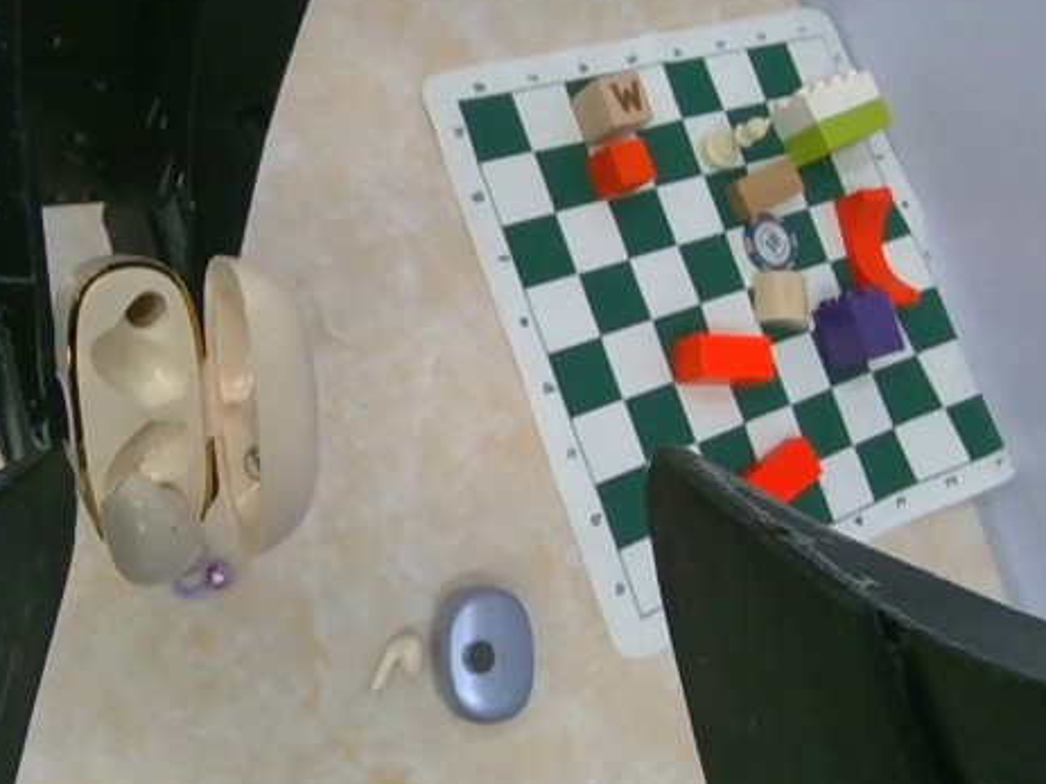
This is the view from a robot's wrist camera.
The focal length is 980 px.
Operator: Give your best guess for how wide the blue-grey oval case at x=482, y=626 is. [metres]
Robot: Approximately 0.047 metres.
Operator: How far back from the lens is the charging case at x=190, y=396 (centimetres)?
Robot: Somewhere near 17.2 centimetres.
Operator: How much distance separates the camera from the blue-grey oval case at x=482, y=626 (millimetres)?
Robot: About 458 millimetres.
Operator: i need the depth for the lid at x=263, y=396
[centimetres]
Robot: 16.3 centimetres, roughly.
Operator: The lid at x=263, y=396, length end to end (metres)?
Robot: Somewhere around 0.048 metres.
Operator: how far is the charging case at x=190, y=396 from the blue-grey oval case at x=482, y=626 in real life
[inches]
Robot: I get 12.7 inches.
